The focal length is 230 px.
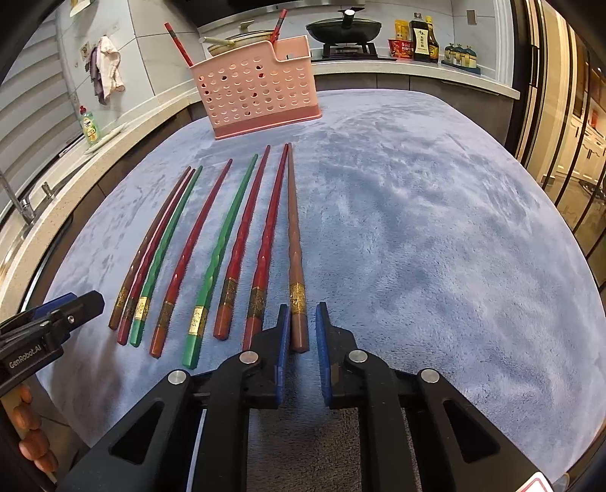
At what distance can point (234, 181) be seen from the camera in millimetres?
234

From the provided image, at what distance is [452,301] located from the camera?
0.362 ft

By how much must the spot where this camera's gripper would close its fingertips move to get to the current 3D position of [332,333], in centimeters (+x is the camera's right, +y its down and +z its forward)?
(1.1, -0.4, -3.5)

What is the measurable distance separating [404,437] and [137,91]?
112.2 centimetres

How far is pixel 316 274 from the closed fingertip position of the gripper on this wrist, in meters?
0.028

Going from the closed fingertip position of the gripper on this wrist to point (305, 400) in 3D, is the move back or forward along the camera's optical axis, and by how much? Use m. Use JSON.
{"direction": "back", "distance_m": 0.033}

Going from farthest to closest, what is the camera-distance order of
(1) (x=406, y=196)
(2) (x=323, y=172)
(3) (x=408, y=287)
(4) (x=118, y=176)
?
(4) (x=118, y=176) → (2) (x=323, y=172) → (1) (x=406, y=196) → (3) (x=408, y=287)

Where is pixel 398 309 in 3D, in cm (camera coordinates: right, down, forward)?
(5.0, 3.0, 11.6)

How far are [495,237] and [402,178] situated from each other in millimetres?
96

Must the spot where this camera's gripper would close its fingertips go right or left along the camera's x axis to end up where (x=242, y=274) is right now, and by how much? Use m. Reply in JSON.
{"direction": "left", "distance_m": 0.042}

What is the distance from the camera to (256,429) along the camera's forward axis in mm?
88

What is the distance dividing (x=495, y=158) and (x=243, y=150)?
0.329 m

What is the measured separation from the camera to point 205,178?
255 millimetres

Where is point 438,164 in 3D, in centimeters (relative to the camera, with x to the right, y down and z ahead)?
(13.4, -9.0, 19.5)

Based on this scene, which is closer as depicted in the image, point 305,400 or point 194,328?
point 305,400

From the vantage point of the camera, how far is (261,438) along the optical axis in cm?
8.5

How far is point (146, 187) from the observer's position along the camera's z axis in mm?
292

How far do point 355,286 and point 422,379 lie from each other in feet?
0.239

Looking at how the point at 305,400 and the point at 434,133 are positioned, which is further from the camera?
the point at 434,133

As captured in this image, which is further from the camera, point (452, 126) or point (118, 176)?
point (118, 176)

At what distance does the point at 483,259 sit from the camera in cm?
12.2

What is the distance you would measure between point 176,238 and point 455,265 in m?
0.222

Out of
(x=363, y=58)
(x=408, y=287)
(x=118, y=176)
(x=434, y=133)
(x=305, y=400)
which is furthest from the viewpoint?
(x=363, y=58)

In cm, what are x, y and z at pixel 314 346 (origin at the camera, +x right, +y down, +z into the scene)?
(0.5, 4.7, 11.4)

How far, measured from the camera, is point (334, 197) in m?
0.185

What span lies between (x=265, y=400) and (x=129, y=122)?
113.1 cm

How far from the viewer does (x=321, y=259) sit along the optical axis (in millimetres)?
148
